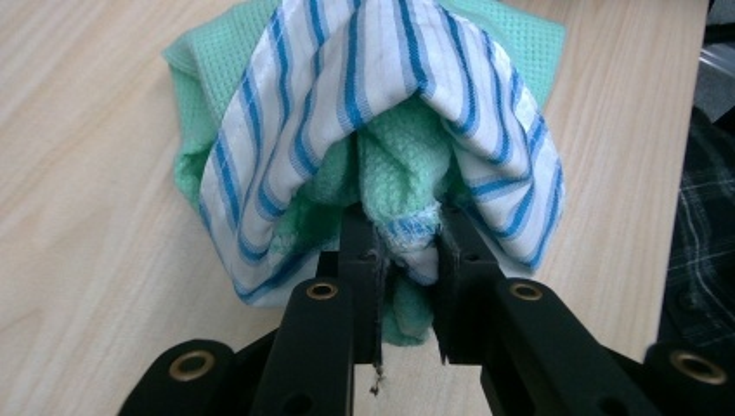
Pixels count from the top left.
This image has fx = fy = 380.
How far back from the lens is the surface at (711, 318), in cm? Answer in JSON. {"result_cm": 24.9}
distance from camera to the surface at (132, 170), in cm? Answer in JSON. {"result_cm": 15.3}
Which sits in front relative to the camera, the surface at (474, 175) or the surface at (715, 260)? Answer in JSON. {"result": "surface at (474, 175)"}
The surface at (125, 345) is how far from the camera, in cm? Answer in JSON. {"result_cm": 13.7}
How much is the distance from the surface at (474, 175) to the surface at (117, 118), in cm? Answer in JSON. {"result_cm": 15.1}
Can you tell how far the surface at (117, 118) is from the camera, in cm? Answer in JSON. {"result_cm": 15.8}
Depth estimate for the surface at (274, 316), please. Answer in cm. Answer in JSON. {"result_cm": 14.7}
